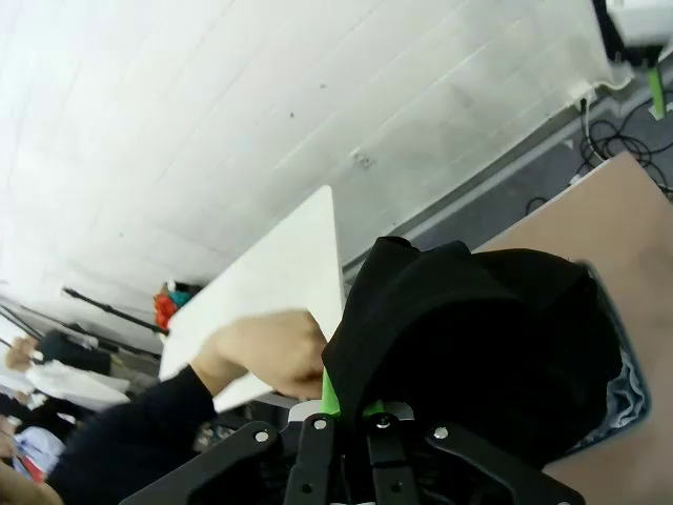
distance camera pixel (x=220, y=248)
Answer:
Around 81.5 inches.
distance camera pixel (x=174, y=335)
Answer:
Around 66.0 inches.
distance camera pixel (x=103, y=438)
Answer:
Around 18.1 inches.
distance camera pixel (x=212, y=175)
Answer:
Around 66.2 inches.
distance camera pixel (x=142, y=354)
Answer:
Around 91.5 inches.
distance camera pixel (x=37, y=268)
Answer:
Around 81.4 inches.
